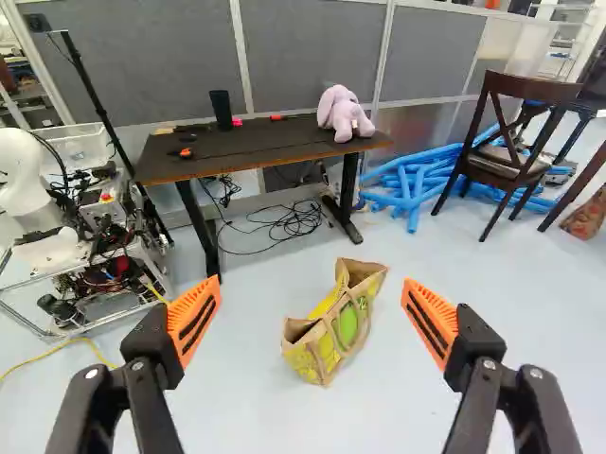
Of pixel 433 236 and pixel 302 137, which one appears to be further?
pixel 433 236

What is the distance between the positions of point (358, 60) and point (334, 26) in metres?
0.223

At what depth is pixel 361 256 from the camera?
136.0 cm

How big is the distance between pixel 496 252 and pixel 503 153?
59.5 cm

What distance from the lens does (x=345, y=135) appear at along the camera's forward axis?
985 mm

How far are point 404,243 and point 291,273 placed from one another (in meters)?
0.752

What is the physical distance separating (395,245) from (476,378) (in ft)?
4.643

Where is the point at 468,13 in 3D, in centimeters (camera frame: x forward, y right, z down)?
(135.2, 98.0, -140.1)

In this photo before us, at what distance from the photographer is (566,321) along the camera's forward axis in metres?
1.049

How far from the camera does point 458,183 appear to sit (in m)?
1.864

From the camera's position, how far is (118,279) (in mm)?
971

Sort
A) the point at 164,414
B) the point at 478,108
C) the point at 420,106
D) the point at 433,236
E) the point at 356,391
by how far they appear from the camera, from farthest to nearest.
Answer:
the point at 420,106, the point at 433,236, the point at 478,108, the point at 356,391, the point at 164,414

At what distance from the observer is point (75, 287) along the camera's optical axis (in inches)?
37.22

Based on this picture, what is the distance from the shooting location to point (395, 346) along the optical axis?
0.965 meters

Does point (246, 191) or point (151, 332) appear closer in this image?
point (151, 332)

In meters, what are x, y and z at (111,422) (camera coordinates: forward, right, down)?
(0.099, -0.091, 0.085)

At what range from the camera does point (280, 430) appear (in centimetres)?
75.1

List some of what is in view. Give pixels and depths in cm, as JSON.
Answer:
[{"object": "dark table", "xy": [251, 152], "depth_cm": 91.4}, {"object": "stuffed toy", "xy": [343, 114], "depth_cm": 98.3}, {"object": "floor", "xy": [257, 407], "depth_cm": 80.1}]
